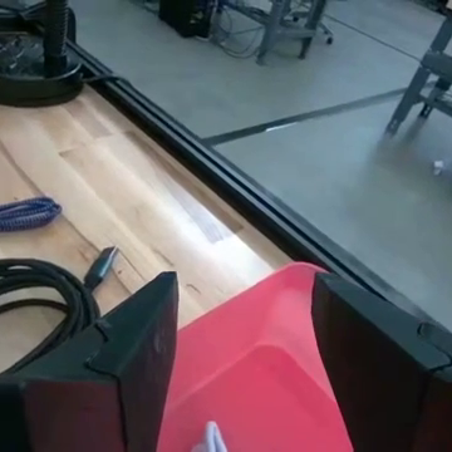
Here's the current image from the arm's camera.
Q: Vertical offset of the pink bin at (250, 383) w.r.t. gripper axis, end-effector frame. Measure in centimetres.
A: down: 12.1
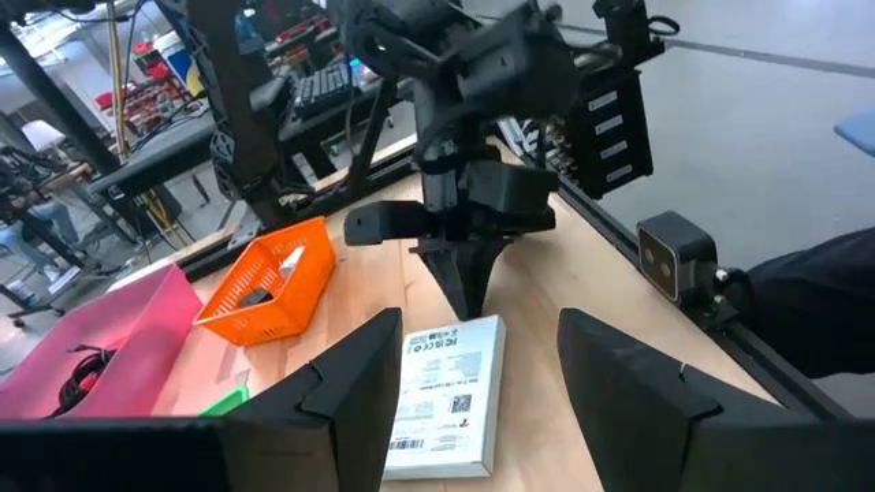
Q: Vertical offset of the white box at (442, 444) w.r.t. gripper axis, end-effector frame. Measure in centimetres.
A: down: 14.6
